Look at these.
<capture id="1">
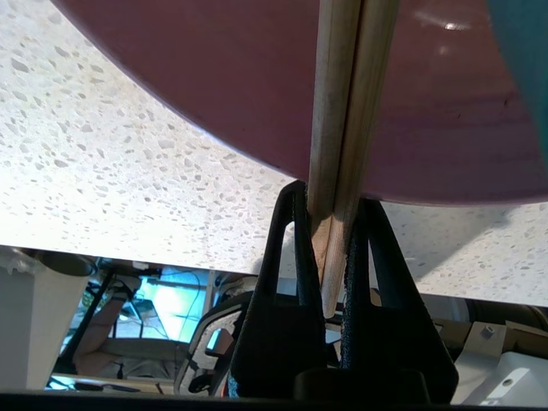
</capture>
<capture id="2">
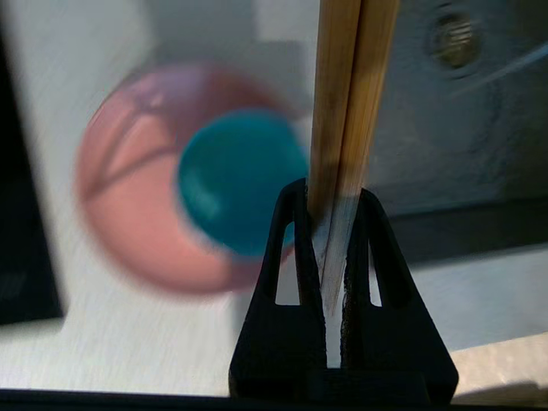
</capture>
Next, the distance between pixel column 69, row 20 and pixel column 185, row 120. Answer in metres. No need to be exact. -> around 0.12m
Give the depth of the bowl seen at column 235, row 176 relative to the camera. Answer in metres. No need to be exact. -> around 0.29m
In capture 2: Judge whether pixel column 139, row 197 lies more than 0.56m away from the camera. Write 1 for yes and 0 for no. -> 0
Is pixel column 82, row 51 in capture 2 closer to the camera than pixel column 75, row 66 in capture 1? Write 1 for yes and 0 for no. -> 0
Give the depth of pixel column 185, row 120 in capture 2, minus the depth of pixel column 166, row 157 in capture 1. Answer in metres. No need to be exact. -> 0.19m
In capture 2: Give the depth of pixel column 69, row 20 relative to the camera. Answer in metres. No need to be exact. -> around 0.32m
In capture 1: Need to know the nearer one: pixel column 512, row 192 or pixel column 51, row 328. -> pixel column 512, row 192
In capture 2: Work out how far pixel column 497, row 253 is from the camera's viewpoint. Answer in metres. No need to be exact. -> around 0.40m
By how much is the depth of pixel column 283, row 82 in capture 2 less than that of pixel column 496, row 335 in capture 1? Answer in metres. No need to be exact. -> 0.07m
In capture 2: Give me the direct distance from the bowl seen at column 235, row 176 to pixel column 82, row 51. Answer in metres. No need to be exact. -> around 0.17m
